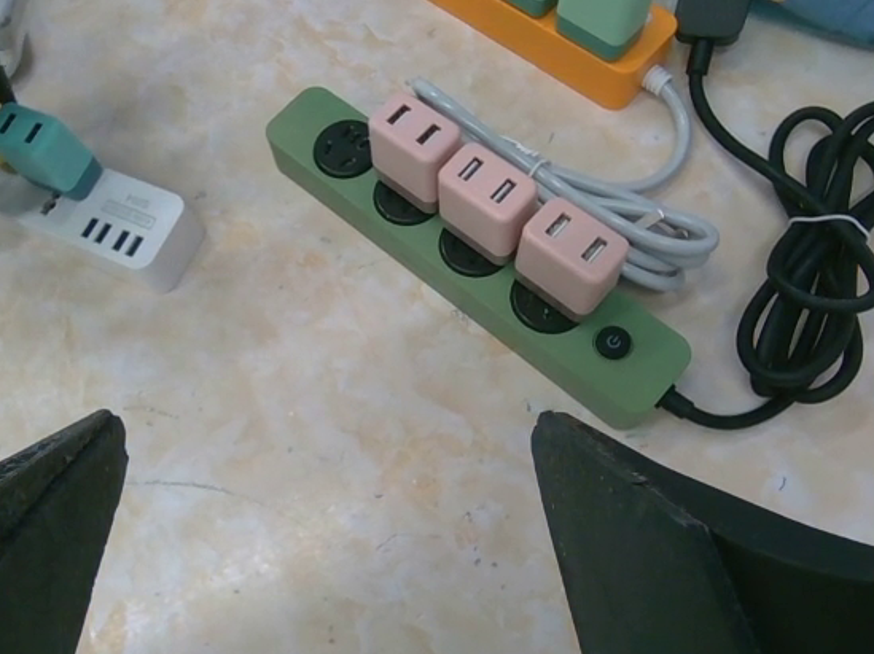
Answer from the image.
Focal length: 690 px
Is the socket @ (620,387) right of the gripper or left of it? Right.
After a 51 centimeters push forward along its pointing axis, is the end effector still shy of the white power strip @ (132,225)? No.
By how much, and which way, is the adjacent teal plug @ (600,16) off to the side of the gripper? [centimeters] 13.0 centimeters to the right.
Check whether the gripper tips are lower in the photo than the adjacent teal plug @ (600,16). Yes.
